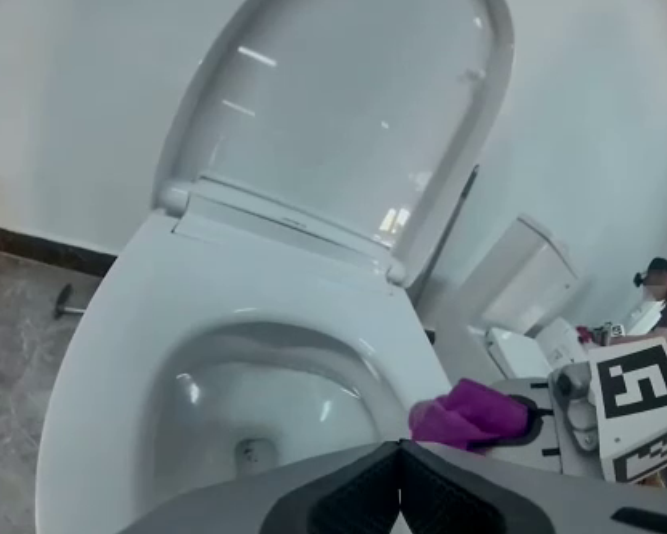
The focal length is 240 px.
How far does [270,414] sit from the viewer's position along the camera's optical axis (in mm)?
353

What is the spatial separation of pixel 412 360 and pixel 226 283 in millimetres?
234

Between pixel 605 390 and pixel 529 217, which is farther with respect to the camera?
pixel 529 217

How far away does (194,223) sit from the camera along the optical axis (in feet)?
0.977

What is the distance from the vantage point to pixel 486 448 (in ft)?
0.411

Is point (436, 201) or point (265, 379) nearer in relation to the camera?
point (265, 379)

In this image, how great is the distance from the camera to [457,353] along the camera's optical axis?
0.607 m

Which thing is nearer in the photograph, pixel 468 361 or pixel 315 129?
pixel 315 129

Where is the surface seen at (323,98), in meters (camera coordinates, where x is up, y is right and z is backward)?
(0.231, -0.023, -0.321)

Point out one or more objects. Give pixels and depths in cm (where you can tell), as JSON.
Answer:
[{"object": "lid", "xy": [350, 103], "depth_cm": 33.1}, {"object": "purple cloth", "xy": [473, 411], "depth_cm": 14.7}, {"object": "toilet seat", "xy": [93, 377]}]

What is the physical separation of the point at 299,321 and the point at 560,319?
1.727m

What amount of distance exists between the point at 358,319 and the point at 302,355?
0.102 metres

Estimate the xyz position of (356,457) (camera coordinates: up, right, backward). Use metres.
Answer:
(-0.075, 0.006, -0.078)

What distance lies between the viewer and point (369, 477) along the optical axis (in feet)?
0.217

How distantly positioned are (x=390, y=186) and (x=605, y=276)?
6.795 feet

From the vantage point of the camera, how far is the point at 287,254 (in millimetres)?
336

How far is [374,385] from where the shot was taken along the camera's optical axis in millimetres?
297

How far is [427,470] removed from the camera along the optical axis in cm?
6.4
